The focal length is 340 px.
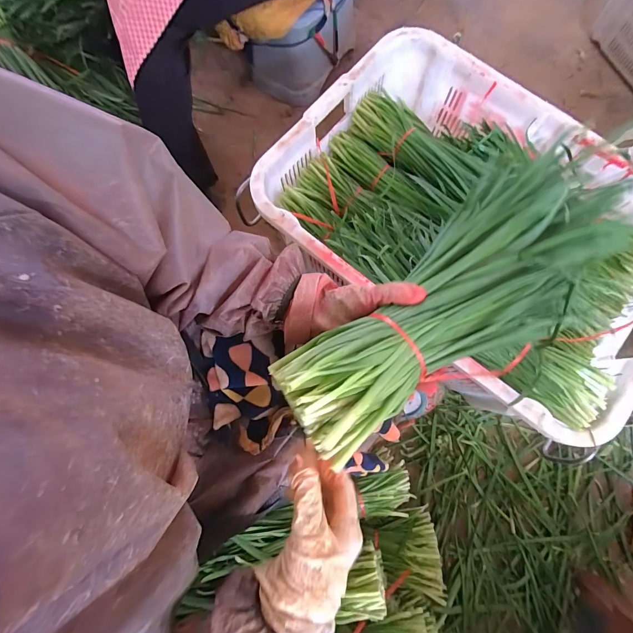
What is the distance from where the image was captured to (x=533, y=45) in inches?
40.72

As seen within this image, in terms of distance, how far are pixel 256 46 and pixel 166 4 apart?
0.281 m

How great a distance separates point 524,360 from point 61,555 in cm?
54.4

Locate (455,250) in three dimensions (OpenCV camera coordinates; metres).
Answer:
(0.137, -0.065, 0.321)

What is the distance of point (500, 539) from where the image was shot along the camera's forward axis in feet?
2.373

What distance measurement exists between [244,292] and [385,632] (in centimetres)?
59.5

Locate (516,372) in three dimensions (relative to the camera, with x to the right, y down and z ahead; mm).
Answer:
(305, 85, 490)

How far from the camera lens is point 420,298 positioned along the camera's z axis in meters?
0.296

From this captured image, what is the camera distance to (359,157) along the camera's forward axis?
0.669 meters

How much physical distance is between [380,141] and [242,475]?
0.628 metres

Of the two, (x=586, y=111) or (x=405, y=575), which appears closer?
(x=405, y=575)

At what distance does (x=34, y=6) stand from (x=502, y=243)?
1.277 m

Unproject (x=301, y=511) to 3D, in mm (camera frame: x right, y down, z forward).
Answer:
(-11, 154, 266)

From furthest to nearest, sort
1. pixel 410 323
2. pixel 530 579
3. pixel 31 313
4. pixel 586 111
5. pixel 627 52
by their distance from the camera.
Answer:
pixel 586 111 → pixel 627 52 → pixel 530 579 → pixel 410 323 → pixel 31 313

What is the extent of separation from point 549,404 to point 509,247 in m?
0.287

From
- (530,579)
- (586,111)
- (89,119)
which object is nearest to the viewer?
(89,119)

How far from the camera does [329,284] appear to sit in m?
0.350

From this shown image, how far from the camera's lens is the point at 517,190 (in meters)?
0.342

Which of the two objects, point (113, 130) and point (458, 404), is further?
point (458, 404)

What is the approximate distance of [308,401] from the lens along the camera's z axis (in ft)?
0.806

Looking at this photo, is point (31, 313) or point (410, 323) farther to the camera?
point (410, 323)

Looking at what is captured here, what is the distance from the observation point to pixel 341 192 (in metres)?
0.641

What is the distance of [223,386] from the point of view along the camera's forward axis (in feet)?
1.236
